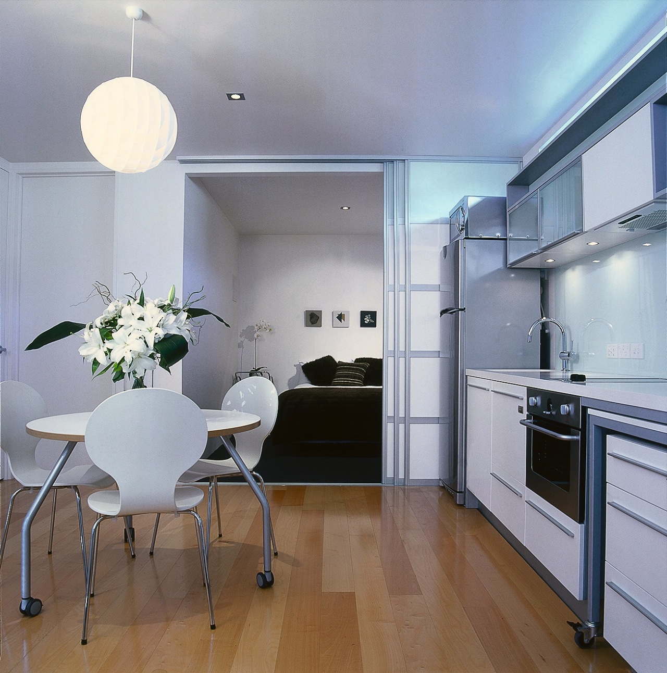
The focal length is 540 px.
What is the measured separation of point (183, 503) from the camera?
7.04 feet

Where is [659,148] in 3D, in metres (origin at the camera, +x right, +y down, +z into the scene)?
(1.24, -0.72, 2.08)

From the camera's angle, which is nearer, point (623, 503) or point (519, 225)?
point (623, 503)

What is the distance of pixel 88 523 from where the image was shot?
3.32 metres

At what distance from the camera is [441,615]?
2146 millimetres

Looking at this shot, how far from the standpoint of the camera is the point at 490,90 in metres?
3.20

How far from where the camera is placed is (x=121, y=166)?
8.03 feet

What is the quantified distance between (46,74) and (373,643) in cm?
332

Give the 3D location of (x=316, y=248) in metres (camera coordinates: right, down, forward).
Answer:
(-0.25, -1.25, 7.70)

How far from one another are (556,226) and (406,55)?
122cm

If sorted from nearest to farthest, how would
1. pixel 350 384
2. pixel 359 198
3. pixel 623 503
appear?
1. pixel 623 503
2. pixel 359 198
3. pixel 350 384

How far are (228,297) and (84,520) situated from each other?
370cm

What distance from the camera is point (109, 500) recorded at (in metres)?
2.20

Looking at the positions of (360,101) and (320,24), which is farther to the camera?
(360,101)

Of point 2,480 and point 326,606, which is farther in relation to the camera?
point 2,480

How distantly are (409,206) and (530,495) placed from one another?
8.54 feet

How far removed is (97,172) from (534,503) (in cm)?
420

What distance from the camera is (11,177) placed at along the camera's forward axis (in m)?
4.61

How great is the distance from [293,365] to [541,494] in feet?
17.8

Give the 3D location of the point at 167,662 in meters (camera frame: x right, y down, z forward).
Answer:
(-0.55, 1.09, 1.82)

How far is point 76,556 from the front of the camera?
110 inches

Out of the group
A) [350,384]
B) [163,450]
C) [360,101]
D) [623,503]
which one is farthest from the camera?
[350,384]

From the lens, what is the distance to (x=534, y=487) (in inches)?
95.5
